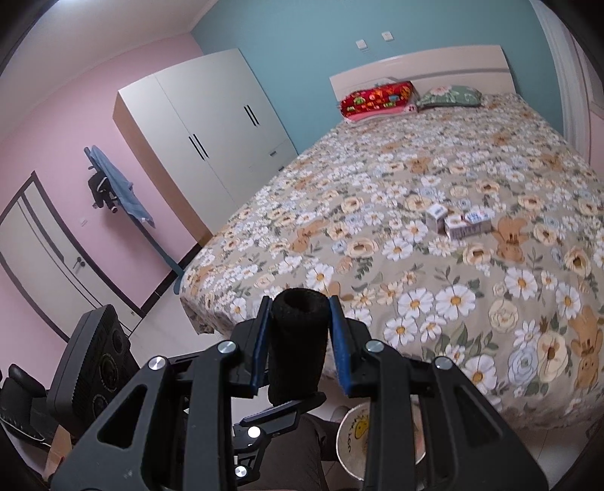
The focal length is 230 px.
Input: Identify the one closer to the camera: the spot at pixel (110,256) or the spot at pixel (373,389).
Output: The spot at pixel (373,389) sits closer.
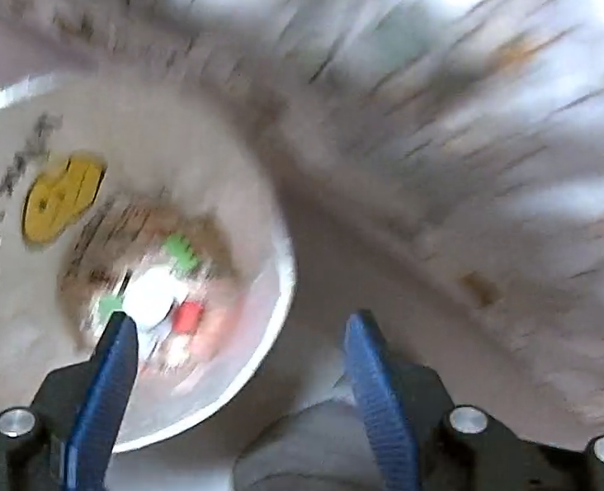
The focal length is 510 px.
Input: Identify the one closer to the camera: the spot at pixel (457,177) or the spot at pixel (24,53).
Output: The spot at pixel (457,177) sits closer.
